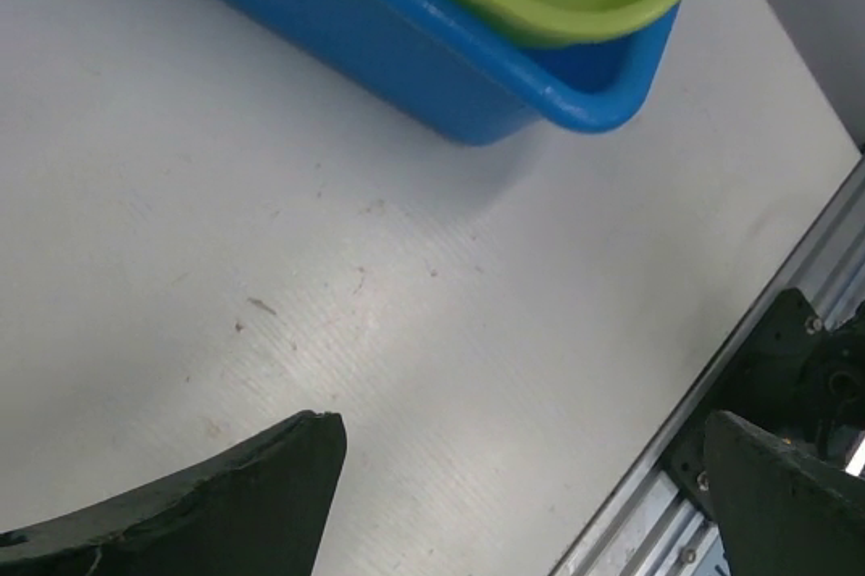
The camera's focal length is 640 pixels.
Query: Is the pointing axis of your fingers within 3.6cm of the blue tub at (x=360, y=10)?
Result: nope
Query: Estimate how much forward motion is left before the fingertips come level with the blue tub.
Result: About 21.9cm along the axis.
